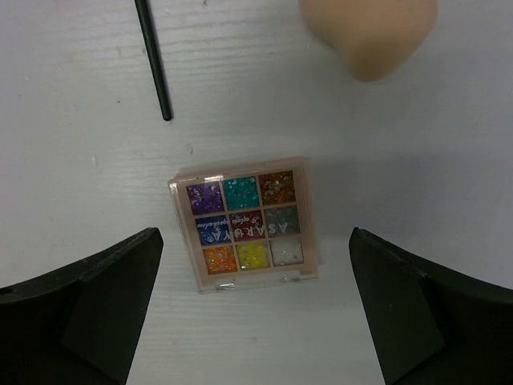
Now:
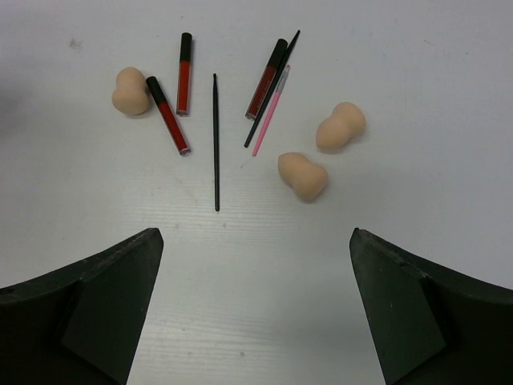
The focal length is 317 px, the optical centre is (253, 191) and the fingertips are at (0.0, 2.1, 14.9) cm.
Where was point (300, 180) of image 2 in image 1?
[361, 43]
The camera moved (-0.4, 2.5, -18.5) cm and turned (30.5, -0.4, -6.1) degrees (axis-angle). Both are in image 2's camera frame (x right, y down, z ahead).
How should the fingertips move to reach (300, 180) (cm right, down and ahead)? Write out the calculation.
Same point in image 1: (361, 43)
Lens distortion: small
With the camera's turn undone = (361, 43) rotated by (-30.5, 0.4, 6.1) degrees = (360, 232)
Disparity in x = 360 - 300 = 60 px
Pixels from centre = 360 - 253 = 107 px
Depth = (focal length × move right - pixels from centre × move ahead) / disparity = (317 × (-0.4) - 107 × (-18.5)) / 60 = (-126.8 - (-1979.5)) / 60 = 1852.7 / 60 = 30.9 cm
Right of the camera = (x - centre x) × depth / focal length = (300 - 253) × 30.9 / 317 = 4.6 cm
Down from the camera = (y - centre y) × depth / focal length = (180 - 191) × 30.9 / 317 = -1.1 cm
From the fingertips = (right, down, depth) - fingertips = (4.6, -1.1, 30.9) - (0.0, 2.1, 14.9) = (4.6, -3.2, 16.0) cm
Between the fingers? no
